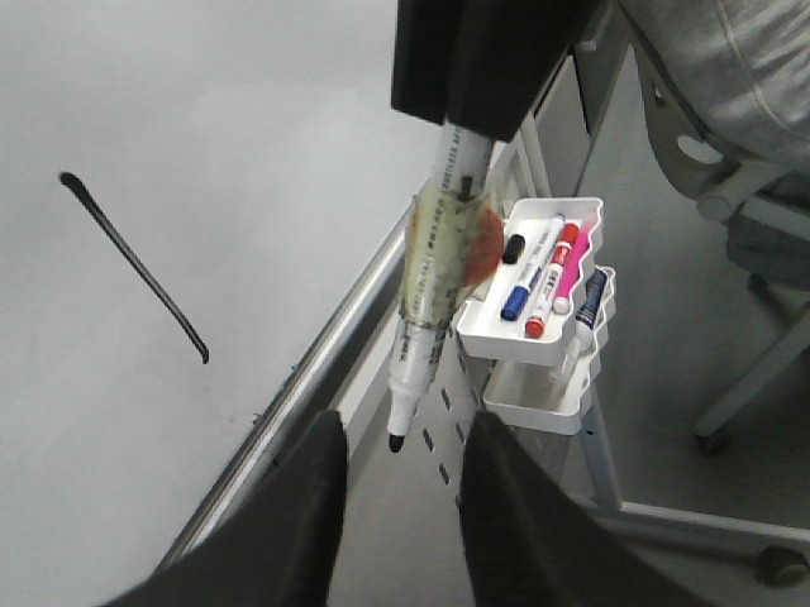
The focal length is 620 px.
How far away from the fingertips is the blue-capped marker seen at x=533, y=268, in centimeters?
44.7 cm
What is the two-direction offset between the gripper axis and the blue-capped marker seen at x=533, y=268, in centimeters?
right: 11.8 cm, down: 11.2 cm
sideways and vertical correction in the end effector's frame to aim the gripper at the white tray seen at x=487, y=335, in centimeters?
right: 6.9 cm, down: 14.0 cm
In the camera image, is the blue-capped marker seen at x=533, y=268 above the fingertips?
yes
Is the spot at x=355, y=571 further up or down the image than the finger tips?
down
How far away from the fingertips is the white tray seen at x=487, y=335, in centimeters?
37.5 cm
